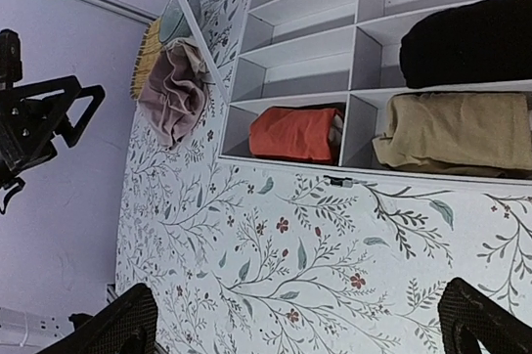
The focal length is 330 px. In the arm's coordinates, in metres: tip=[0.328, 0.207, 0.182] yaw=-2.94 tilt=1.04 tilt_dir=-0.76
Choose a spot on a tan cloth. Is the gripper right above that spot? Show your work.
Tan cloth: at (439, 133)
Going straight down, the gripper lands at: (461, 260)
Gap right in the picture ≈ 0.011 m, after correcting for the viewing angle (in raw pixels, the point is left of the landing spot)
Gap up in the picture ≈ 0.080 m
Picture right, in the arm's axes = (cos(yaw), sin(yaw)) = (cos(-2.94), sin(-2.94)) = (-0.980, -0.200)
Picture up, in the arm's axes = (-sin(yaw), cos(yaw)) = (0.200, -0.980)
Move = gap right · picture right + gap up · picture up = 0.011 · (-0.980, -0.200) + 0.080 · (0.200, -0.980) = (0.005, -0.081) m
Goal = tip + move = (0.328, 0.207) + (0.005, -0.081) = (0.333, 0.126) m
Length of the move = √(0.005² + (-0.081)²) = 0.081 m
Lined up (within 0.02 m)? 0.081 ≥ 0.02, so no
